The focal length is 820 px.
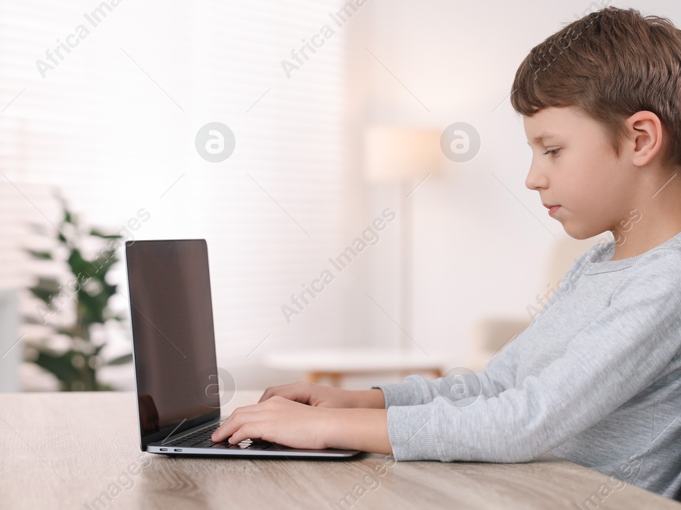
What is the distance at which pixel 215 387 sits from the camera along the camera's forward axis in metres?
1.10

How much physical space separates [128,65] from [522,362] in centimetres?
330

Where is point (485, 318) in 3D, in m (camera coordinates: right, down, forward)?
(0.68, 0.30, 3.83)

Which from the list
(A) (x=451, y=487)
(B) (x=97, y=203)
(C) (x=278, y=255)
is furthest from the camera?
(C) (x=278, y=255)

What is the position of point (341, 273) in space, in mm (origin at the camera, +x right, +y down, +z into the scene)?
(8, 116, 5136)

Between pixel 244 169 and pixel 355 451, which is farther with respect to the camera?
pixel 244 169

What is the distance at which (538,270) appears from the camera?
452 centimetres

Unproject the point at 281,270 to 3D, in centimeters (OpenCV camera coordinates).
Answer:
(-34, 9, 469)

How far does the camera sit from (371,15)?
17.0 ft

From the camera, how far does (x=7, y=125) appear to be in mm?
3519

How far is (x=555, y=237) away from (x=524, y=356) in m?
3.46

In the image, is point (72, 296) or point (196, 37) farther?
point (196, 37)

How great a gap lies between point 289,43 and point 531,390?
4.17 m

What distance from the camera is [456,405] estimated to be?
92 cm

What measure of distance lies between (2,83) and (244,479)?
10.4ft

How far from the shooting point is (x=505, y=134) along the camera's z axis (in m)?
4.66

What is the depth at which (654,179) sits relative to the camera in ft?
3.48

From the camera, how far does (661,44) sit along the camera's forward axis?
1043mm

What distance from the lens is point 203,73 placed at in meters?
4.33

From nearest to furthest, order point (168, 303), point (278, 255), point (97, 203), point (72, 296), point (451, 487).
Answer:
point (451, 487) → point (168, 303) → point (72, 296) → point (97, 203) → point (278, 255)

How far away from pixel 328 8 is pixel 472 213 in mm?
1550

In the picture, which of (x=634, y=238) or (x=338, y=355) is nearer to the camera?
(x=634, y=238)

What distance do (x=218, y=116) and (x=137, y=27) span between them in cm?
61
